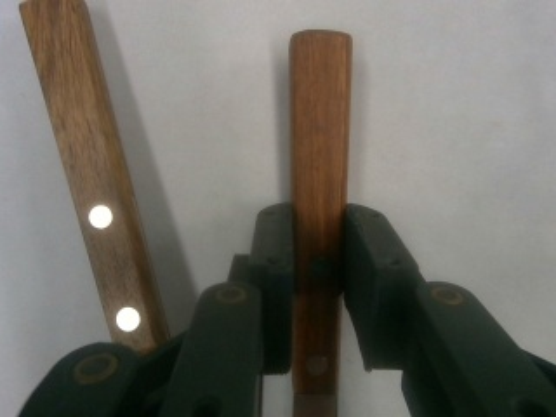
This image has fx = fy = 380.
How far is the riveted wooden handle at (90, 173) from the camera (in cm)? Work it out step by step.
Real span ≈ 1.5 cm
Endpoints: (67, 180), (126, 164)
Span in the image = √((126 − 67)² + (180 − 164)²) = 61 px
Depth = focal length × real span / span in the image = 380 × 1.5 / 61 = 9.3 cm
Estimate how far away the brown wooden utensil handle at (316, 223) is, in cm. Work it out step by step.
Real span ≈ 1.1 cm
Endpoints: (294, 223), (343, 223)
Span in the image = 343 − 294 = 49 px
Depth = focal length × real span / span in the image = 380 × 1.1 / 49 = 8.5 cm
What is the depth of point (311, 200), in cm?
8.7
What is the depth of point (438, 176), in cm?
11.4
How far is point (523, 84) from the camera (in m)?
0.114
